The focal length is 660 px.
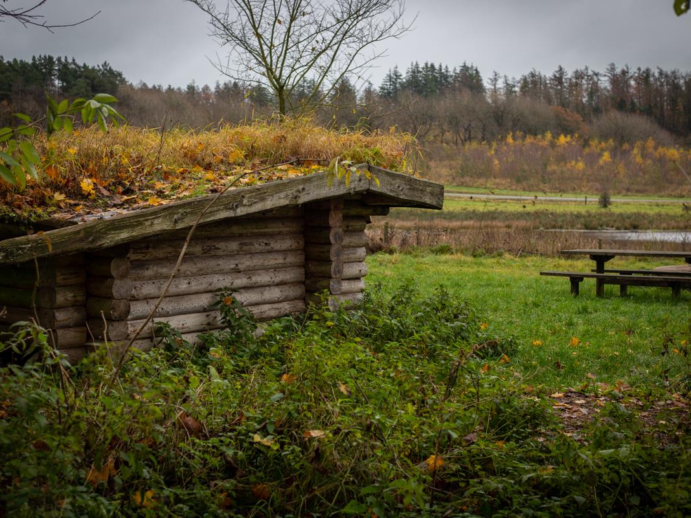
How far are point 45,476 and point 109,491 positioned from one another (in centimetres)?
57

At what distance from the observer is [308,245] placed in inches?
317

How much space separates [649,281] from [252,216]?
842cm

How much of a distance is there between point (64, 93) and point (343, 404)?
2612cm

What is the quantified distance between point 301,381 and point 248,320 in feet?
7.92

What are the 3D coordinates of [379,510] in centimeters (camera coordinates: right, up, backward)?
(17, -126, -328)

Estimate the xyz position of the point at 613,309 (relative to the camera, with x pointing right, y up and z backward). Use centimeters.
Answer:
(469, -88, -1146)

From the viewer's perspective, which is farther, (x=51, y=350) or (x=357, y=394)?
(x=357, y=394)

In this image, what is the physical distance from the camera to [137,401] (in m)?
3.27

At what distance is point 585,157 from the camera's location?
227 ft

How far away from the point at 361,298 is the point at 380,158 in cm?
181

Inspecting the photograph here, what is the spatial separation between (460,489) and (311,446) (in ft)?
3.09

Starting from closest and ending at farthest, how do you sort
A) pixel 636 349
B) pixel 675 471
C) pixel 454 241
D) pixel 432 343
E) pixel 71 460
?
pixel 71 460, pixel 675 471, pixel 432 343, pixel 636 349, pixel 454 241

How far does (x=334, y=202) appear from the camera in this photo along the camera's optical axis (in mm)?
7790

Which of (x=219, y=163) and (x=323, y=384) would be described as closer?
(x=323, y=384)

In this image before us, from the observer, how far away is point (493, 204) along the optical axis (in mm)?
41311

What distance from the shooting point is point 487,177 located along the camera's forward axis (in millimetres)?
62828

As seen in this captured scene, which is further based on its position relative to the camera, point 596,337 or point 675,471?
point 596,337

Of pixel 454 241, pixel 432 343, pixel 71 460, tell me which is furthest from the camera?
pixel 454 241

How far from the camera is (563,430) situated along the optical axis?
5.03m

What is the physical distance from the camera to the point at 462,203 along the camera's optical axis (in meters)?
42.0

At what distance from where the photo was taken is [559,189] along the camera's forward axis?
59.0 meters

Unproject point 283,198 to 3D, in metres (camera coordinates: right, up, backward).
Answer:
(-0.64, 0.63, -6.81)
